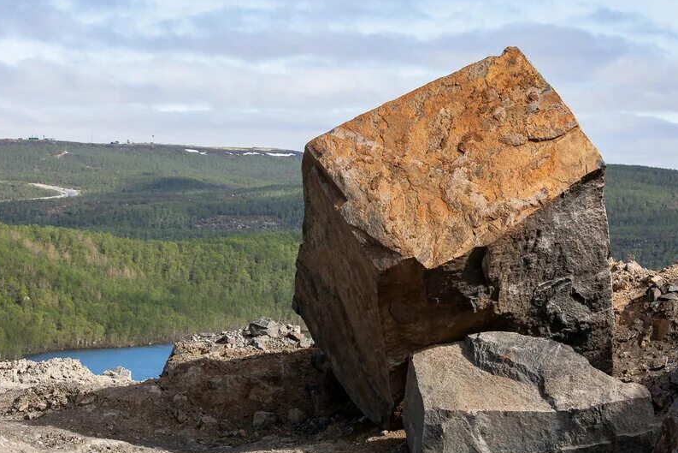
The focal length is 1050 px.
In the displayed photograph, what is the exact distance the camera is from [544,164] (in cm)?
1035

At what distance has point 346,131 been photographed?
10.8m

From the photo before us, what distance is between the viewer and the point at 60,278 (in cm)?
7795

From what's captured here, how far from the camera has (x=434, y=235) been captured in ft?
32.5

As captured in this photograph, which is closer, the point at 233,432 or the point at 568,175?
the point at 568,175

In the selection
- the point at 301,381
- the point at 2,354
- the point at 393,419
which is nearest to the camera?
the point at 393,419

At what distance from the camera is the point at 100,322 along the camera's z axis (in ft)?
248

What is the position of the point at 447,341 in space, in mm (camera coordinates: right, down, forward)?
(1057, 1115, 10209)

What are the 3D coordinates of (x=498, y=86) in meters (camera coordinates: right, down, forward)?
(1.68, -1.46, 10.99)

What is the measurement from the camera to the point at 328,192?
10.5 meters

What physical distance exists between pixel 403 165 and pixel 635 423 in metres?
3.31

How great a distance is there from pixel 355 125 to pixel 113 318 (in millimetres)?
67336

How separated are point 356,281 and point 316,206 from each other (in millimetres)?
1168

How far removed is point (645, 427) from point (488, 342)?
5.20 feet

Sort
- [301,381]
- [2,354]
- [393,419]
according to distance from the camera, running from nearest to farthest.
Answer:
1. [393,419]
2. [301,381]
3. [2,354]

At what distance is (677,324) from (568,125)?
3.47 meters

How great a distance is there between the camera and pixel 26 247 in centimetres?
7929

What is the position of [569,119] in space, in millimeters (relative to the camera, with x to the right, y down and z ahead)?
(2360, -1093, 10721)

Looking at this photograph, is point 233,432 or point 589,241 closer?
point 589,241

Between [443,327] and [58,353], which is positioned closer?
[443,327]

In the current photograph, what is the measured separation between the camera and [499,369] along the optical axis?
31.2ft

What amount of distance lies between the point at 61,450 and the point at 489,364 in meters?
4.79

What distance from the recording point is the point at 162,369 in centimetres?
1425
